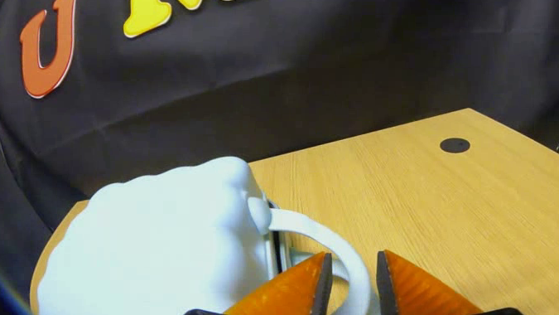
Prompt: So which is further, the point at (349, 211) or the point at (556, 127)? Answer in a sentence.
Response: Between the point at (556, 127) and the point at (349, 211), the one that lies farther from the camera is the point at (556, 127).

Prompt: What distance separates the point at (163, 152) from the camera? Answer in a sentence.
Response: From the lens, the point at (163, 152) is about 51.6 centimeters away.

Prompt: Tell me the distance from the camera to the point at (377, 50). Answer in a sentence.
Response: In this image, the depth of the point at (377, 50) is roughly 40.3 centimeters.

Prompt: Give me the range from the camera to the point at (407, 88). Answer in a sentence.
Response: Looking through the camera, the point at (407, 88) is about 43.4 centimeters away.

